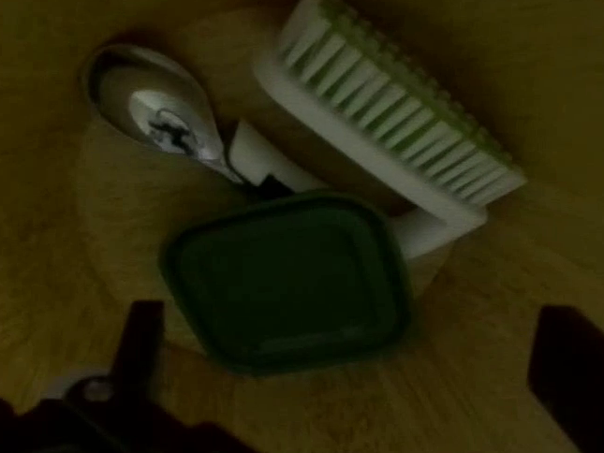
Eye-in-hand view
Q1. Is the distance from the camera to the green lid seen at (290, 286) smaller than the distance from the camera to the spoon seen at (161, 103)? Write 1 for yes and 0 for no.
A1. 0

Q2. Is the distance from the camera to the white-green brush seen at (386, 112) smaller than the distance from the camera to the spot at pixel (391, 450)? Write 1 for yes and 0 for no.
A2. 1

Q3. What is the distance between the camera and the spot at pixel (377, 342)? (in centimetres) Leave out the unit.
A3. 28.9

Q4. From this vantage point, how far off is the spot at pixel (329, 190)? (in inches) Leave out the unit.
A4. 10.1

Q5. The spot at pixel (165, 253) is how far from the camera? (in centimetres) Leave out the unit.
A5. 25.9

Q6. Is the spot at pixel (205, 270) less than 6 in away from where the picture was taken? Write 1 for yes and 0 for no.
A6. 0

